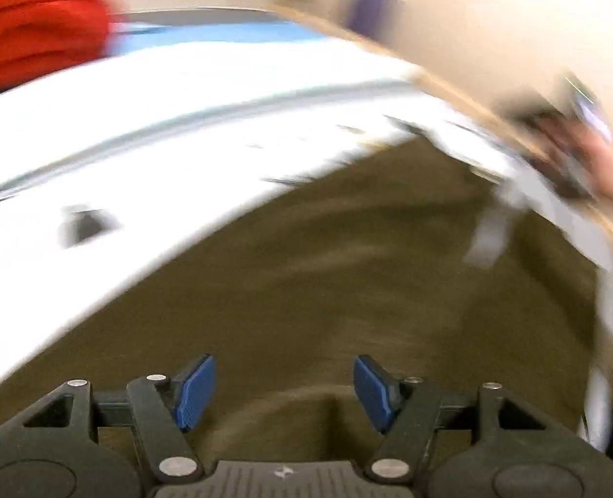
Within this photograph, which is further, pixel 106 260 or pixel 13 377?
pixel 106 260

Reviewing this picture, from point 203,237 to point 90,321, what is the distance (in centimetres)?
12.6

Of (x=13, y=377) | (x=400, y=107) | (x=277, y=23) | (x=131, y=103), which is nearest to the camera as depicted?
(x=13, y=377)

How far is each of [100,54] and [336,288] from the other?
618mm

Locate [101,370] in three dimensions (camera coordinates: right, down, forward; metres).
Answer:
(-0.132, 0.077, 0.202)

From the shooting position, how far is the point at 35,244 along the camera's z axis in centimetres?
26.6

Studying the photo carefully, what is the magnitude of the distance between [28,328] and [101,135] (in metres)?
0.28

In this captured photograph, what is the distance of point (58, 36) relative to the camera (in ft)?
1.44

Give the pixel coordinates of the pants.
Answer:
(321, 265)

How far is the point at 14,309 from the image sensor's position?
218 millimetres

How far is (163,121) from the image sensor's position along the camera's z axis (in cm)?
44.9

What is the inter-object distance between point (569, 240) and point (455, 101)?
1.794 ft

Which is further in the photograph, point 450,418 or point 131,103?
point 131,103

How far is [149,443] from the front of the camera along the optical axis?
6.4 centimetres

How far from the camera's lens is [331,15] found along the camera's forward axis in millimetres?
1313

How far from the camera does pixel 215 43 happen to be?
2.408 ft

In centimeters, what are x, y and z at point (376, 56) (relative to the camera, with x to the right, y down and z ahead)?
(21.2, -57.6, 97.9)

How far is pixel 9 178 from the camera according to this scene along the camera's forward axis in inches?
12.02
